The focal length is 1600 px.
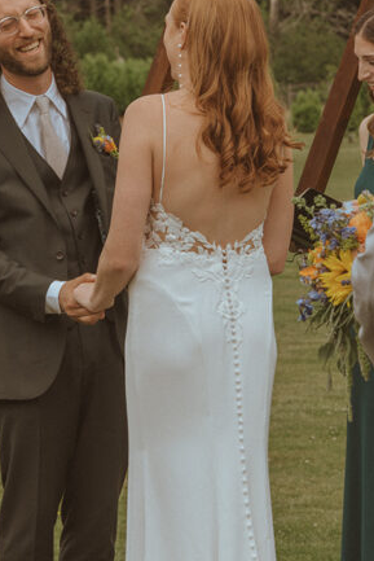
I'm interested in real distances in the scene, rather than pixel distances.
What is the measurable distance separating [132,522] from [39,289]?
2.63 ft

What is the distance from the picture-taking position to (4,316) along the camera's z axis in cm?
520

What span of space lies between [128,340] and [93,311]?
0.21 metres

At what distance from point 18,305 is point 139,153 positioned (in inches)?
35.8

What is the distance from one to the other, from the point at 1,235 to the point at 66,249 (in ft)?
0.70

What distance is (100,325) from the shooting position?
5.34m

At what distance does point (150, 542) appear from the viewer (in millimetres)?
4711

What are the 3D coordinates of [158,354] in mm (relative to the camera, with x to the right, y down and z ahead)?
(-81, 211, 4644)

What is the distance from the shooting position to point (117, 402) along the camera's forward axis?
212 inches

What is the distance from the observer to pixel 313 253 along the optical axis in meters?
4.74

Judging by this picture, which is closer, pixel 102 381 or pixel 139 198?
pixel 139 198

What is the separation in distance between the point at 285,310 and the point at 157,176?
12.4m

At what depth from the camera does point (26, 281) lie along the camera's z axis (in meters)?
5.07

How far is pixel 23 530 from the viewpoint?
5.27 m

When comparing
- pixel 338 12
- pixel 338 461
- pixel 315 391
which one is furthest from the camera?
pixel 338 12

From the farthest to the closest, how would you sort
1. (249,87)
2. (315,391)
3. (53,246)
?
1. (315,391)
2. (53,246)
3. (249,87)

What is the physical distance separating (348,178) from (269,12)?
15.9m

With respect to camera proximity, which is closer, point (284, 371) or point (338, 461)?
point (338, 461)

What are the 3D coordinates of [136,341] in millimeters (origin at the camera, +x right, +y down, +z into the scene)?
(-145, 174, 4673)

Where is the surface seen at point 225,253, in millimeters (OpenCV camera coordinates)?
(112, -79, 4650)

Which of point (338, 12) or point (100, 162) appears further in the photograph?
point (338, 12)

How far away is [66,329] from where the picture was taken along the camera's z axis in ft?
17.1

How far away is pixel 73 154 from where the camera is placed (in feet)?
17.4
